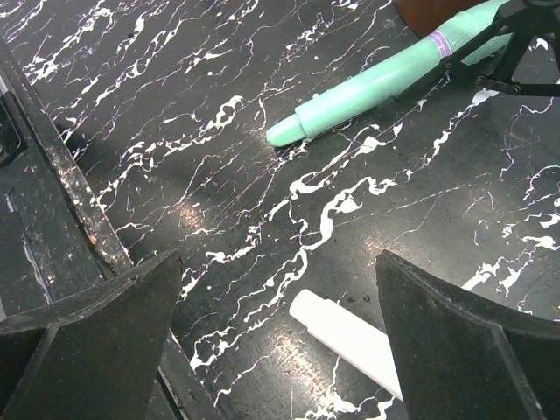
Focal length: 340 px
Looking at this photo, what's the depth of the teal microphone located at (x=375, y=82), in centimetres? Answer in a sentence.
From the viewpoint of this photo, the teal microphone located at (x=375, y=82) is 30.3 cm away.

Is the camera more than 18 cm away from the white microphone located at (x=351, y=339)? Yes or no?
Yes

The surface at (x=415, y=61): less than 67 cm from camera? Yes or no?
Yes

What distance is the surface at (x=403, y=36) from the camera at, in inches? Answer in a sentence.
Relative to the camera, the surface at (x=403, y=36) sits at a depth of 13.6 in.

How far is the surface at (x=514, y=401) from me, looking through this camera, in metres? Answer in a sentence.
From the viewpoint of this photo, the surface at (x=514, y=401) is 0.063 m away.

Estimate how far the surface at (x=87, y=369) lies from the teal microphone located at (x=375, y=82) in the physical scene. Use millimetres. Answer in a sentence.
In the real scene, the teal microphone located at (x=375, y=82) and the surface at (x=87, y=369) are separated by 300 mm, point to point.

